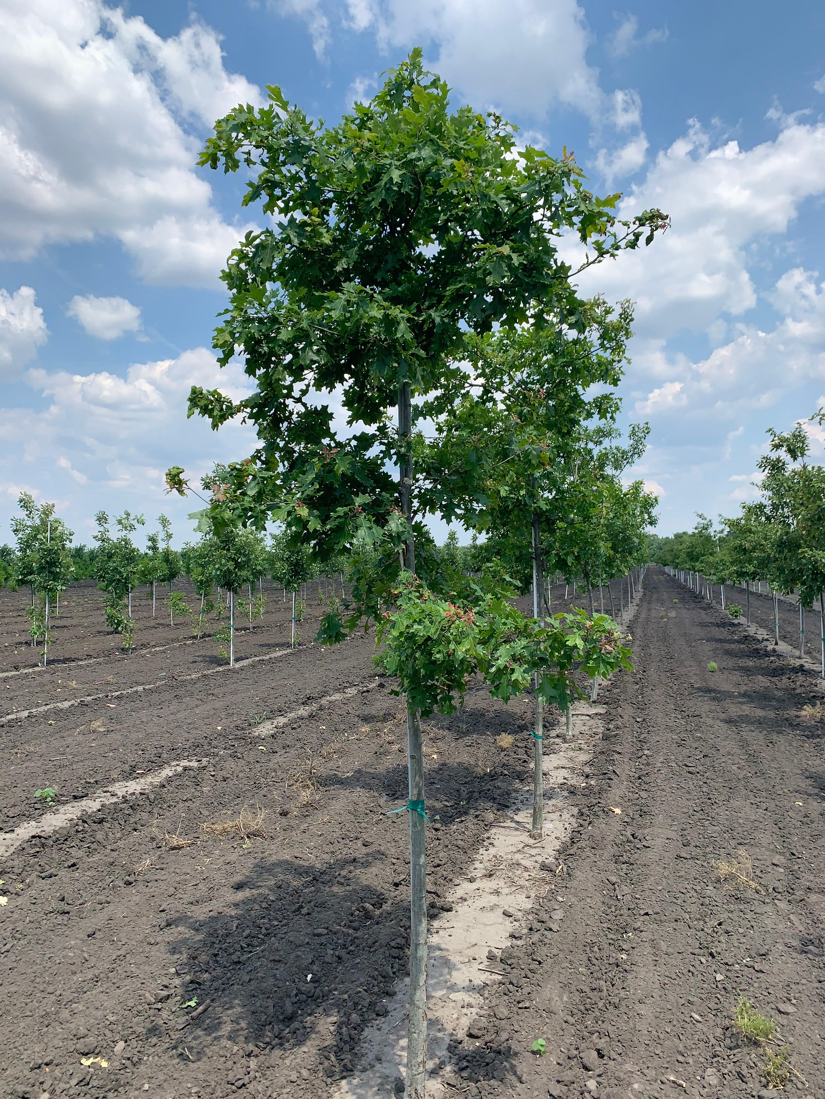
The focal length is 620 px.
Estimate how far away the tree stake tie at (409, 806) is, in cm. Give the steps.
Endpoints: (384, 813), (431, 821)
Real span ≈ 34.1 cm
Span in the image = sqrt((431 - 384)^2 + (821 - 813)^2) = 48 px
Depth = focal length * real span / span in the image = 620 * 34.1 / 48 = 440.5 cm
